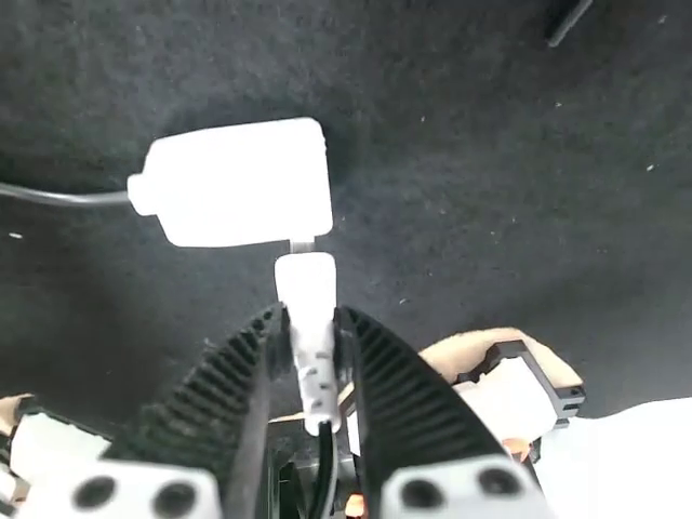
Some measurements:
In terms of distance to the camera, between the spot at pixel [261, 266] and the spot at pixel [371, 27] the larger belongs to the spot at pixel [261, 266].
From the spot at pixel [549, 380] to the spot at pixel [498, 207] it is 131 millimeters.
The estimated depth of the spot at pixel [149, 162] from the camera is 132 millimeters.
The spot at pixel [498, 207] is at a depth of 169 millimeters.
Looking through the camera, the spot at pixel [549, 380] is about 255 millimeters away.
